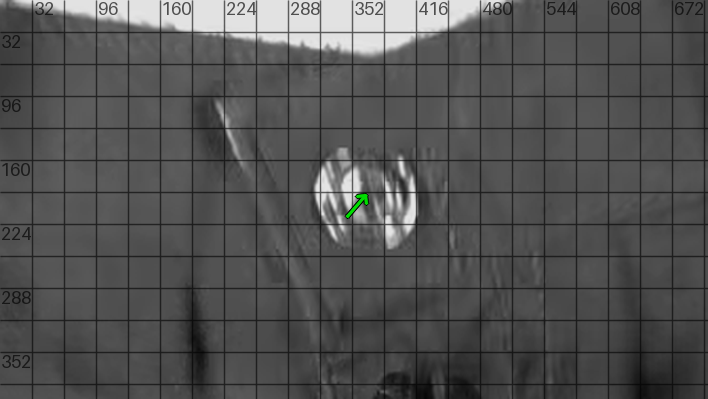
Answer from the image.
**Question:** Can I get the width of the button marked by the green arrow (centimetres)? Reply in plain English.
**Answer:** Around 1.8 centimetres across.

